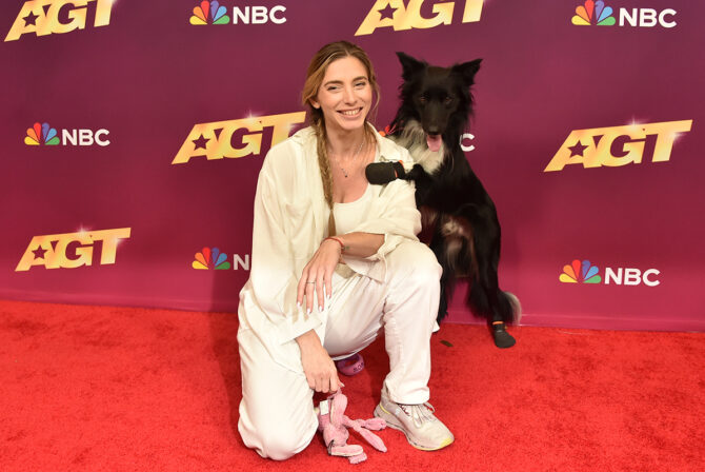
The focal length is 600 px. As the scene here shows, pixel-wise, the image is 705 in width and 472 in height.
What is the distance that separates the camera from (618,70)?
2.20m

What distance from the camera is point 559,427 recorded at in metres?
1.72

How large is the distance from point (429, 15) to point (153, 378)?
1.62 m

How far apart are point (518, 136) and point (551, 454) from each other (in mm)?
1190

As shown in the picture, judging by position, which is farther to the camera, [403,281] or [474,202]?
[474,202]

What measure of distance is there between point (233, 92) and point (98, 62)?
569 millimetres

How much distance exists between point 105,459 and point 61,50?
1.68m

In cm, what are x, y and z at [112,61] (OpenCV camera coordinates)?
(-97, -70, 242)

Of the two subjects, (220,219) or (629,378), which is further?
(220,219)

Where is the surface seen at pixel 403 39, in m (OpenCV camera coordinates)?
(0.19, -0.74, 2.25)

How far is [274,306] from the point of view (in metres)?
1.64

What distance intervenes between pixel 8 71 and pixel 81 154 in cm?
44

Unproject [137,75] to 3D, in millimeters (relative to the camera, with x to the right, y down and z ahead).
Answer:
(-869, -648, 2420)

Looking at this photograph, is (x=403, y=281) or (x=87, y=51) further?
(x=87, y=51)

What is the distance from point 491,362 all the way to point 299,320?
85 centimetres

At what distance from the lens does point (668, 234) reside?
7.65ft

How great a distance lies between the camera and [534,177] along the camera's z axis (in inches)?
91.6

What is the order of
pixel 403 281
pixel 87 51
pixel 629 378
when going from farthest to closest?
1. pixel 87 51
2. pixel 629 378
3. pixel 403 281

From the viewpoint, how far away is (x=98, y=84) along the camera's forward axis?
2.45 m

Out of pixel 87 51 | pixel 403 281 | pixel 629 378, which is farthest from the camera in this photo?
pixel 87 51

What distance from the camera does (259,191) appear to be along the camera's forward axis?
1.71m

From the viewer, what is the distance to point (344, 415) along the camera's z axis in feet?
5.76

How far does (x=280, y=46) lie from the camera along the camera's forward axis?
7.63 feet
